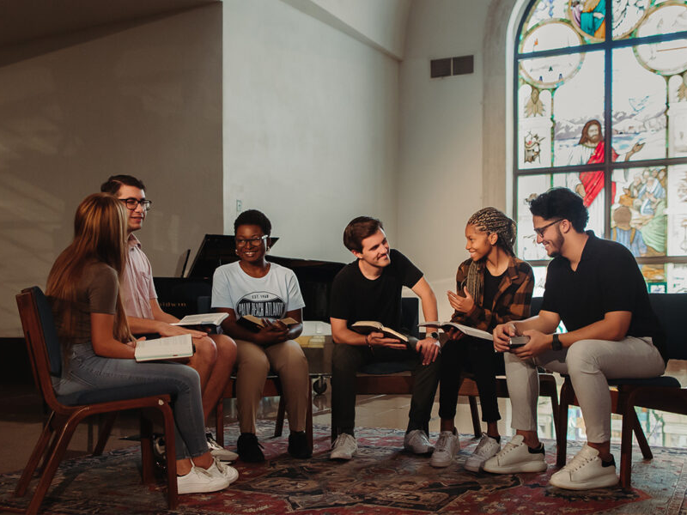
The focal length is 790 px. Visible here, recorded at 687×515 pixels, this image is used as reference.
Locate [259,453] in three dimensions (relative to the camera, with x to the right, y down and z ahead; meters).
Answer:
(-0.36, 0.85, 3.40)

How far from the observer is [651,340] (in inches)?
118

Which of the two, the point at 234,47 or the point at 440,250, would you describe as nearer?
the point at 234,47

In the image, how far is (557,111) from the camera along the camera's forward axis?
9.03 metres

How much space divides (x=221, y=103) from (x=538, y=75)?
417cm

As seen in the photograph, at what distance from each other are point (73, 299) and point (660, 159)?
24.4ft

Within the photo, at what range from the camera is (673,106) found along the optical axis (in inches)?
333

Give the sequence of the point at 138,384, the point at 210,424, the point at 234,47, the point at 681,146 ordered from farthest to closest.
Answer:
the point at 681,146 → the point at 234,47 → the point at 210,424 → the point at 138,384

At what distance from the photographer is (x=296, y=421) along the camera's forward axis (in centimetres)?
344

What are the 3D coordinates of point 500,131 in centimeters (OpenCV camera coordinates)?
(178, -143, 893)

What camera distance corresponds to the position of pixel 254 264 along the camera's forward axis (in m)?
3.71

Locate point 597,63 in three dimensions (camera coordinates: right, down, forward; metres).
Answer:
(2.86, -2.19, 8.83)

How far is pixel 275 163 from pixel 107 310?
481 centimetres

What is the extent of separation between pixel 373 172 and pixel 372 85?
986 mm

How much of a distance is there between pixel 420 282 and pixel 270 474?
1101 millimetres

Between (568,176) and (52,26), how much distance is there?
5.67 m

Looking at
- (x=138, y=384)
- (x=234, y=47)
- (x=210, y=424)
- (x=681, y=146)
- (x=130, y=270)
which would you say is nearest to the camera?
(x=138, y=384)

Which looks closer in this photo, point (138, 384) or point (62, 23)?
point (138, 384)

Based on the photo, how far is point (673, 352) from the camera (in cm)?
317

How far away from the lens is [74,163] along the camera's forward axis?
292 inches

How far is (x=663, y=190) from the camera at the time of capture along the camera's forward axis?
335 inches

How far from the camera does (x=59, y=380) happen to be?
2.58 meters

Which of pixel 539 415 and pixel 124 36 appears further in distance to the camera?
pixel 124 36
